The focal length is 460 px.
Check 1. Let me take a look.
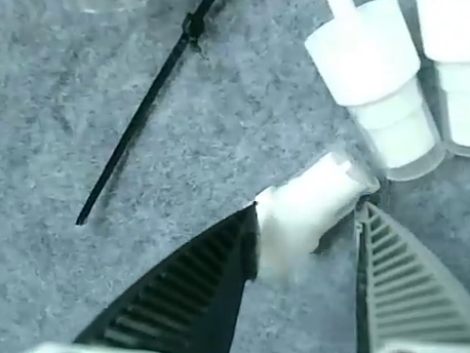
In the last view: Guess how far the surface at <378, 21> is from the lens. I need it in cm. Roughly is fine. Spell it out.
Ten centimetres
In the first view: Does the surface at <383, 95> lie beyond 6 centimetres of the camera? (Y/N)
Y
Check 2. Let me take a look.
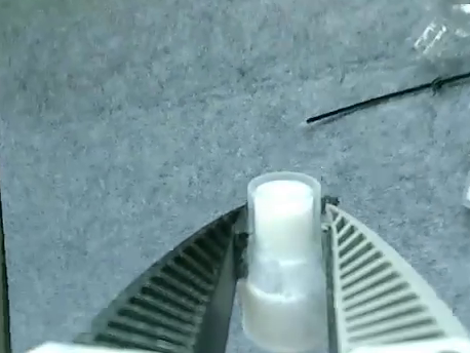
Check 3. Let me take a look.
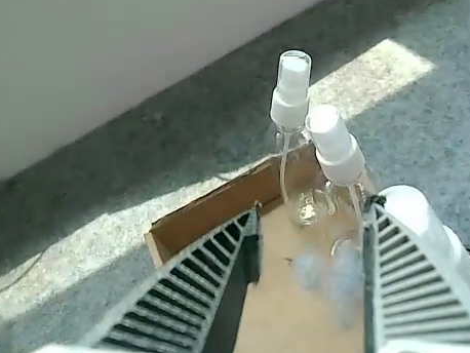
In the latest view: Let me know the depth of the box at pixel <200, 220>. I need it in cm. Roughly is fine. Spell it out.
Thirty-five centimetres
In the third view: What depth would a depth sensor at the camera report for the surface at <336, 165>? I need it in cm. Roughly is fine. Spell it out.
Twenty-three centimetres
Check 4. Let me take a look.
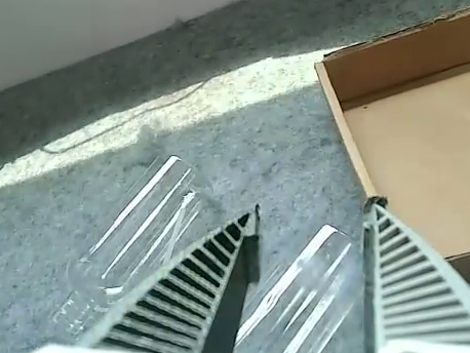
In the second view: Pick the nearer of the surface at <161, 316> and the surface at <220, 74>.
The surface at <161, 316>
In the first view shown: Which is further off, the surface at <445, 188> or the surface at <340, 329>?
The surface at <340, 329>
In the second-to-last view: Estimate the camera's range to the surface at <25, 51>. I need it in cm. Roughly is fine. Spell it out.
Forty centimetres
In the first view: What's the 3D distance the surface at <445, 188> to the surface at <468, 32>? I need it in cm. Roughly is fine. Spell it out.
Five centimetres
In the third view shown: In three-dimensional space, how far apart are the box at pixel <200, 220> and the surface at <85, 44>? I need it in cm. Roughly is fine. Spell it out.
Twenty centimetres
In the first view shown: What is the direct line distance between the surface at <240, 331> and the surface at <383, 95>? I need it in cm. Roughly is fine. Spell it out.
Ten centimetres
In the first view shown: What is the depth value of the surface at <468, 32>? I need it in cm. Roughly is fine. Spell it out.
Nine centimetres
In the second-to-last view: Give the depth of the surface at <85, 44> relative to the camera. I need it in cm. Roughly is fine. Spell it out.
Forty-two centimetres
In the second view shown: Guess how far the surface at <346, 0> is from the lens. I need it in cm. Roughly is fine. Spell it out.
Twenty-six centimetres
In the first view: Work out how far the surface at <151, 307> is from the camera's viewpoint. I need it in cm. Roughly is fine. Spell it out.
Ten centimetres
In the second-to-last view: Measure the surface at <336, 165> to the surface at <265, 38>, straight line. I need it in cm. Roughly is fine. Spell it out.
Thirty-one centimetres
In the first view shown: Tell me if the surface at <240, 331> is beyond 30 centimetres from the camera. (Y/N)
N
